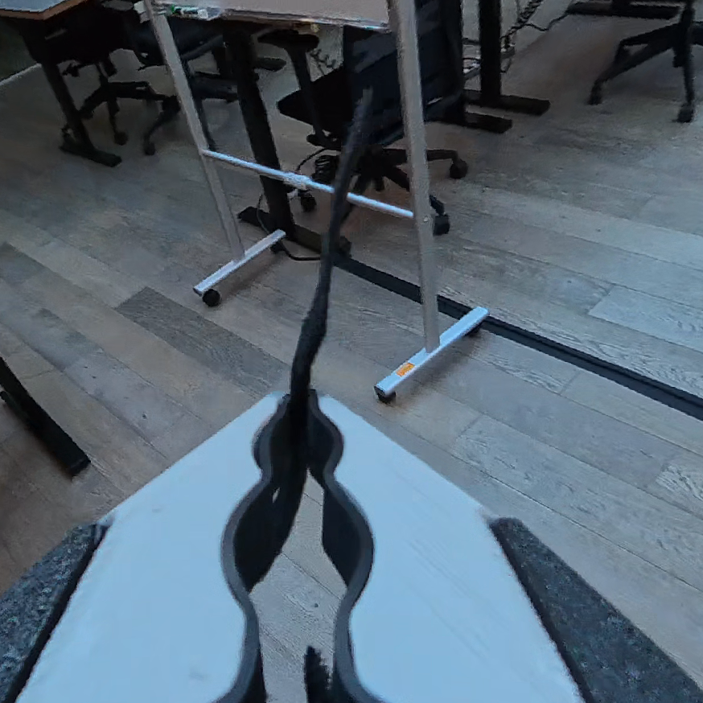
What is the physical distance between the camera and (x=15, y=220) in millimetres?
3442

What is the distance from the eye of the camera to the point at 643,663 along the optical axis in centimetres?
7.1

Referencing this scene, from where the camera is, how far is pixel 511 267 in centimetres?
235.7

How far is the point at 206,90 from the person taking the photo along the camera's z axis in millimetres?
3781

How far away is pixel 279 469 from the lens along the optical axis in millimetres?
120

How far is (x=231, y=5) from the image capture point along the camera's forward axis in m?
1.79

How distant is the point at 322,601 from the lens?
1460mm

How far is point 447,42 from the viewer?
8.124ft

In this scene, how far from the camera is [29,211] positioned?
3511 mm
